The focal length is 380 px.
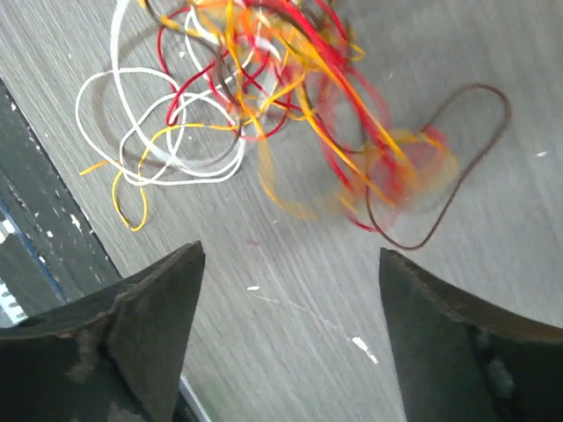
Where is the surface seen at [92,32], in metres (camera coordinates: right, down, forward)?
(-0.117, -0.111, 0.240)

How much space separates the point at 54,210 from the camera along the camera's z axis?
0.292m

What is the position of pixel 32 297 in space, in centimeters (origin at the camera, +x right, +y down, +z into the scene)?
(-20.6, 7.2, 32.1)

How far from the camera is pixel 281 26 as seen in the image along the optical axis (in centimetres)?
21.0

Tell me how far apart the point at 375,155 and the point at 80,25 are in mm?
199

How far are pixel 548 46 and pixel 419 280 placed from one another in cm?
16.1

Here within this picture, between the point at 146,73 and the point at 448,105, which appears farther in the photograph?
the point at 146,73

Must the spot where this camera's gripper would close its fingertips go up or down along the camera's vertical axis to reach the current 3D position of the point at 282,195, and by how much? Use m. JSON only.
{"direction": "up", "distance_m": 0.027}

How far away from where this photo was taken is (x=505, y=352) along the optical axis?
59 mm

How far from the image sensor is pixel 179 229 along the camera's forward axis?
27.1 centimetres

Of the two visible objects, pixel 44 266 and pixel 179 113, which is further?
pixel 44 266

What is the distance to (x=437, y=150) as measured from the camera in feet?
0.696

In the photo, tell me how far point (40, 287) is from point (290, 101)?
256mm

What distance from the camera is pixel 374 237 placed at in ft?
0.779

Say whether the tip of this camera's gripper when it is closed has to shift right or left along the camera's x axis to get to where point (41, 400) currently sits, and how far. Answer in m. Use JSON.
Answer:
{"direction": "left", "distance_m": 0.041}

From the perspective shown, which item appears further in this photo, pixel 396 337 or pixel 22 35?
pixel 22 35

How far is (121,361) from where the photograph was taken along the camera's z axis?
84 millimetres

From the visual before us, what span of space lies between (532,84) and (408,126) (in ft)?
0.212

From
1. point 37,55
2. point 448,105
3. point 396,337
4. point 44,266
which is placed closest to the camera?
point 396,337

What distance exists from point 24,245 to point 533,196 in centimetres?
35.9

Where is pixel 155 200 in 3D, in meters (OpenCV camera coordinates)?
(-0.087, -0.008, 0.268)

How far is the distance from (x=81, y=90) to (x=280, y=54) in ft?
0.448

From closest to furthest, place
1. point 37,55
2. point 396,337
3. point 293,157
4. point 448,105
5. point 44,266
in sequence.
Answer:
point 396,337 → point 448,105 → point 293,157 → point 37,55 → point 44,266

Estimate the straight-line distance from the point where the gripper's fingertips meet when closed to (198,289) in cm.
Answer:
3.7

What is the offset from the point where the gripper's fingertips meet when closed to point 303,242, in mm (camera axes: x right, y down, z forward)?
(11, 3, 101)

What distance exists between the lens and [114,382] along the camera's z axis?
0.080m

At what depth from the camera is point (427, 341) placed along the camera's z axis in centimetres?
9.3
